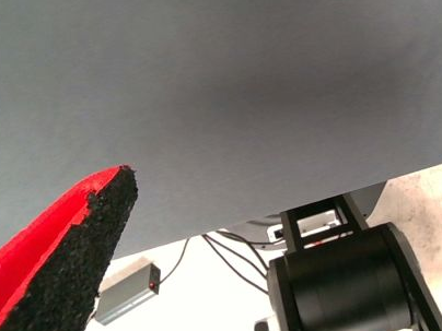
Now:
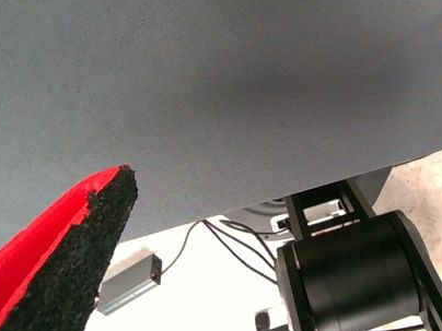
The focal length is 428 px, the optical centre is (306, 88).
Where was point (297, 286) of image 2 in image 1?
[287, 299]
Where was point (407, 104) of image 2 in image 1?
[382, 126]
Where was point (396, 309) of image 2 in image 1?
[388, 323]
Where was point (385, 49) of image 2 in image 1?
[358, 74]
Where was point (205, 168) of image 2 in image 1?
[183, 191]
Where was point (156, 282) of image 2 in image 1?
[155, 292]
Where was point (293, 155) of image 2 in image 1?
[270, 177]
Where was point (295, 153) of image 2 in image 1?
[272, 175]
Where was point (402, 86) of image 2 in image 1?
[376, 110]
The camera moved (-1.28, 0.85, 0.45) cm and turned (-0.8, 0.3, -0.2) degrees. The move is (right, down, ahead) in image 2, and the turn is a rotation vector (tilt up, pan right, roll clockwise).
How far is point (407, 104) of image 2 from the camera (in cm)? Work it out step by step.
Same point in image 1: (382, 126)
Lens distortion: small
With the camera's turn undone = (382, 126) rotated by (0.8, -0.3, 0.2) degrees = (379, 120)
Parallax in x = 379 − 407 = -28 px
Pixels from centre = 379 − 306 = 73 px
Depth = (focal length × move right − pixels from centre × move ahead) / parallax = (428 × (-1.28) − 73 × 0.45) / (-28) = (-547.84 − 32.85) / (-28) = -580.69 / (-28) = 20.7 cm
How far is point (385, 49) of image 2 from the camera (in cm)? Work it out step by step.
Same point in image 1: (358, 74)
Lens distortion: small
With the camera's turn undone = (358, 74) rotated by (0.8, -0.3, 0.2) degrees = (356, 68)
Parallax in x = 356 − 385 = -29 px
Pixels from centre = 356 − 306 = 50 px
Depth = (focal length × move right − pixels from centre × move ahead) / parallax = (428 × (-1.28) − 50 × 0.45) / (-29) = (-547.84 − 22.5) / (-29) = -570.34 / (-29) = 19.7 cm
